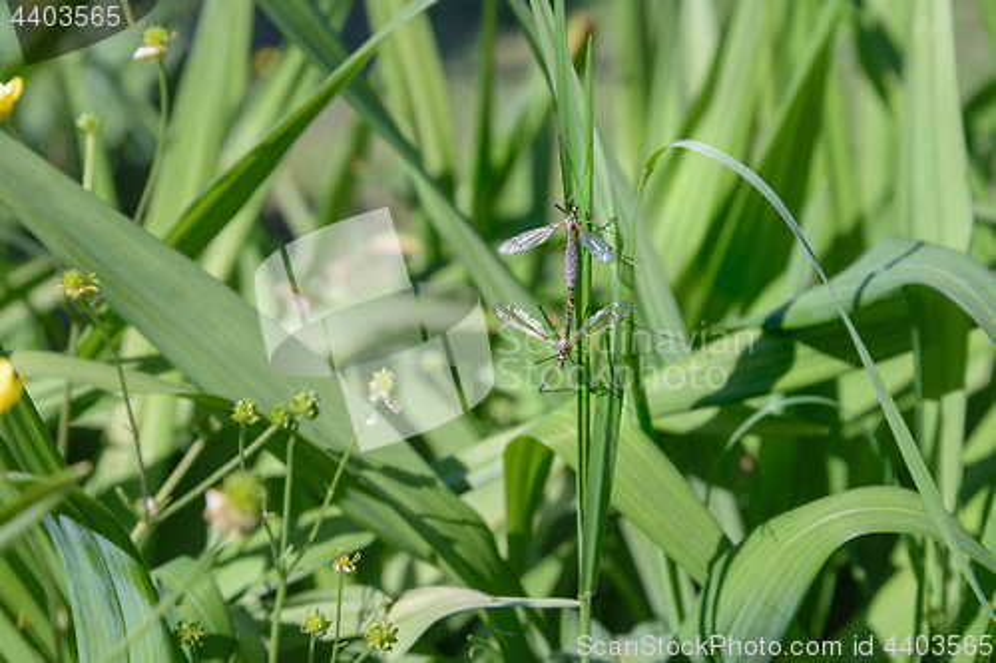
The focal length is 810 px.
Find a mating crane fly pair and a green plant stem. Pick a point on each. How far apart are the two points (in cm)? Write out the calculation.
Mating crane fly pair: at (570, 283), depth ≈ 21.0 cm
Green plant stem: at (128, 409), depth ≈ 20.0 cm
Gap across the image ≈ 11.5 cm
Depth gap = 21.0 - 20.0 = 1.0 cm
Total distance = √(gap across the image² + depth gap²) = √(11.5² + 1.0²) = 11.5 cm
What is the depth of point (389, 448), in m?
0.254
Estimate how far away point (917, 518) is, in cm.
21.1
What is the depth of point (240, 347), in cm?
24.1
